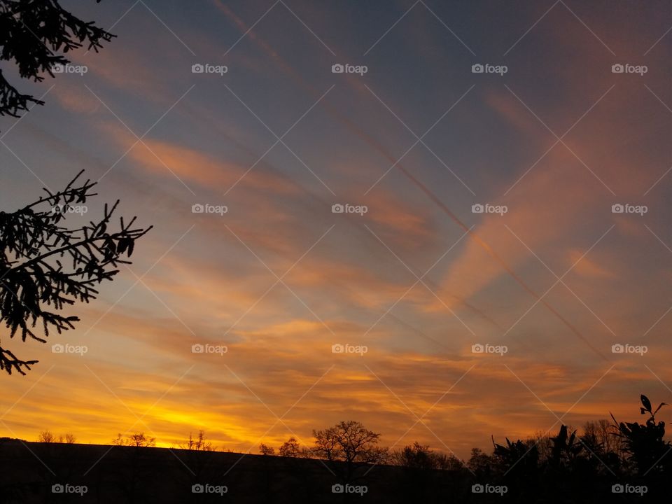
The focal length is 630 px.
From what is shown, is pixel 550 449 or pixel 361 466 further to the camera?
pixel 361 466

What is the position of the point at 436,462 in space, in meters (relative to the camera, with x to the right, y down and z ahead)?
(11.06, 23.16, 69.31)

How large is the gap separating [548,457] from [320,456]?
2625 inches

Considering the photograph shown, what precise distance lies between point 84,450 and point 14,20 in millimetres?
79844

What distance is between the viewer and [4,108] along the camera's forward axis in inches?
398

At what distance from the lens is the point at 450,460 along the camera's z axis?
6044cm

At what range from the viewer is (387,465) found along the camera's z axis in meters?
76.0

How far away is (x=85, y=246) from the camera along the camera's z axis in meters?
8.79

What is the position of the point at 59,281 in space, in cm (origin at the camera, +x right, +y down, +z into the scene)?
(-383, 40, 870)

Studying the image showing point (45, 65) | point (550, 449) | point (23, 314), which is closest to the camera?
point (550, 449)

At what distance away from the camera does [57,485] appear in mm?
14086

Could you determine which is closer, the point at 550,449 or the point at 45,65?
the point at 550,449

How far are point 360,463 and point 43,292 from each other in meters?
69.4

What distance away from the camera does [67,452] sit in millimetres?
77062

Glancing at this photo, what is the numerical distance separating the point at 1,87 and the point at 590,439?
390 inches

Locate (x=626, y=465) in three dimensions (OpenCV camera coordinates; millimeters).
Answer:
(2423, 1786, 5258)

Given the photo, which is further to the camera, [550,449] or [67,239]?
[67,239]

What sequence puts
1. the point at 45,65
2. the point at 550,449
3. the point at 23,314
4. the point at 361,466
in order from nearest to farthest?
the point at 550,449
the point at 23,314
the point at 45,65
the point at 361,466

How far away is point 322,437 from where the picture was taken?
2724 inches

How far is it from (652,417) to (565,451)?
1.18m

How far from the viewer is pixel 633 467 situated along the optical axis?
5.29 metres

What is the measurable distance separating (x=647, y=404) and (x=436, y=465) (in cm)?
6587

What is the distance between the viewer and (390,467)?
3002 inches
